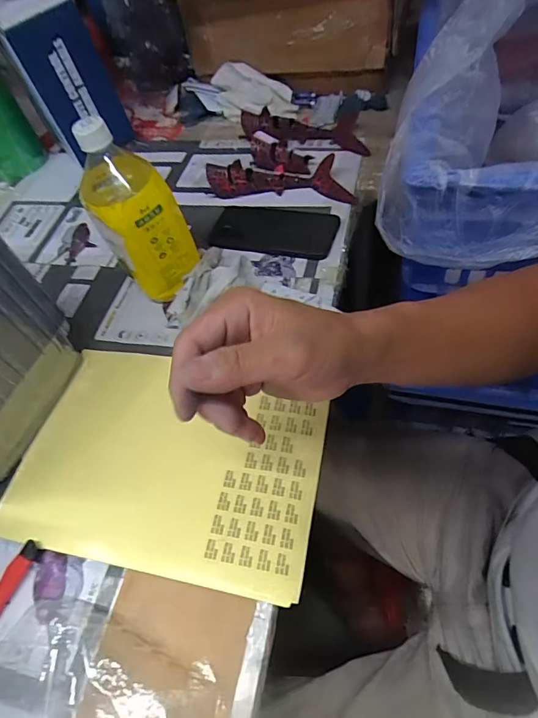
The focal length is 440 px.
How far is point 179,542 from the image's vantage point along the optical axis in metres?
0.372

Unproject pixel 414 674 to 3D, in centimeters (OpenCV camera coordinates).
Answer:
(14.7, 31.7, 44.3)

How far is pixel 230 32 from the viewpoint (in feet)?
2.247

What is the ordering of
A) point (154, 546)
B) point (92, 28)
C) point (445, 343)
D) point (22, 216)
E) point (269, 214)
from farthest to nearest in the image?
point (92, 28), point (22, 216), point (269, 214), point (154, 546), point (445, 343)

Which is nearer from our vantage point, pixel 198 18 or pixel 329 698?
pixel 329 698

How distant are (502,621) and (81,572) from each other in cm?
36.9

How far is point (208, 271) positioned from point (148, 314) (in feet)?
0.326

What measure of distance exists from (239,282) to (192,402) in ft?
0.919

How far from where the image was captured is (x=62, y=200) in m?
0.697

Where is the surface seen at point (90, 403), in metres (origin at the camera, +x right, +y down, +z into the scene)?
(-0.190, 0.047, 0.469)

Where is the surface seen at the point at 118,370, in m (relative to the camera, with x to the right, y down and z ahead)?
(-0.166, 0.013, 0.487)

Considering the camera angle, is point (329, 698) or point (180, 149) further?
point (180, 149)

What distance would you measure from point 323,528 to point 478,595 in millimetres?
383

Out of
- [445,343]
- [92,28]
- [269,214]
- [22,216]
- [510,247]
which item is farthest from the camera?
[92,28]

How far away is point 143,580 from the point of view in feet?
1.183

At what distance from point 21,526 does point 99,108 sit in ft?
2.085

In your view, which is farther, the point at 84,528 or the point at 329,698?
the point at 329,698

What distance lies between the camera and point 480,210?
0.445 m

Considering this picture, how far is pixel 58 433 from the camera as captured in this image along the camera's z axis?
45.3cm

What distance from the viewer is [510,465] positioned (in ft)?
1.616

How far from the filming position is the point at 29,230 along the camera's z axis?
67.8cm

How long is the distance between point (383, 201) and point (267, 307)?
320 millimetres

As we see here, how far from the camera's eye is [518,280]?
363 millimetres
